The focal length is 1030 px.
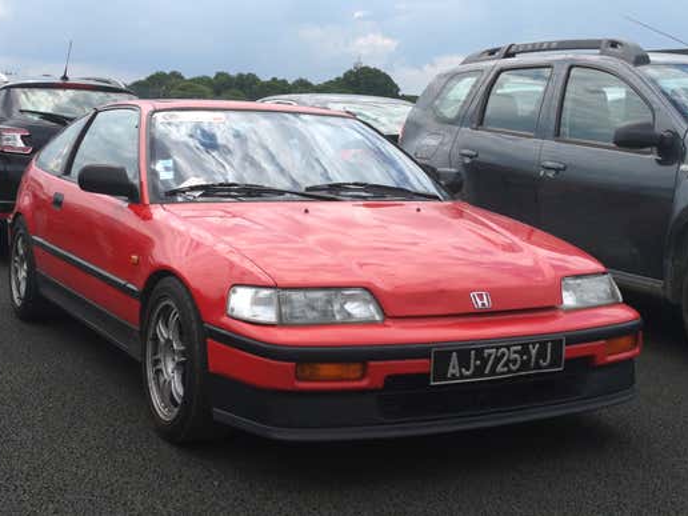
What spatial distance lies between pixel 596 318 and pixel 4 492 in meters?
2.20

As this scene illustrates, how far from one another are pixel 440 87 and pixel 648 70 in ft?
6.46

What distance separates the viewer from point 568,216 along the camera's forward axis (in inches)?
240

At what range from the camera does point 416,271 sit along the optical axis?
369 centimetres

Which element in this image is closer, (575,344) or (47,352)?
(575,344)

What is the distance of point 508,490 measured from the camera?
11.6 ft

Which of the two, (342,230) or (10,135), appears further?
(10,135)

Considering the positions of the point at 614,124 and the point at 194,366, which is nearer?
the point at 194,366

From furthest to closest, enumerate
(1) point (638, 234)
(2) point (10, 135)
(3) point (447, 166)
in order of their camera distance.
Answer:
(2) point (10, 135), (3) point (447, 166), (1) point (638, 234)

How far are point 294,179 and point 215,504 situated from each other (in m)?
1.80

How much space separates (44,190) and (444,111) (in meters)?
3.02

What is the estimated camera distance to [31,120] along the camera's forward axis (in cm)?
851

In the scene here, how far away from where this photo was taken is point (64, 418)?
4.27 m

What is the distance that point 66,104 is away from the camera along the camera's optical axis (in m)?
8.70

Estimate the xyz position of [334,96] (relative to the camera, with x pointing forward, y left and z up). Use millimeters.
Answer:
(12641, 123, 1978)

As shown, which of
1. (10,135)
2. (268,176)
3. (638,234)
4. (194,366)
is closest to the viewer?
(194,366)

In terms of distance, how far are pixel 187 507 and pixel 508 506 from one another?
105 cm

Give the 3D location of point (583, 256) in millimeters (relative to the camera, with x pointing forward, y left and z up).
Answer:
(4227, -976, 5)

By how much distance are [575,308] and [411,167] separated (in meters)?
1.59

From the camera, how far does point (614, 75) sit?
6.17 meters

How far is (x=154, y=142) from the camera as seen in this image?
15.6 feet

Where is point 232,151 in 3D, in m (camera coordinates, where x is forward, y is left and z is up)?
(4.73, 0.51, 0.49)

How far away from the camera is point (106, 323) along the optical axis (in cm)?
477
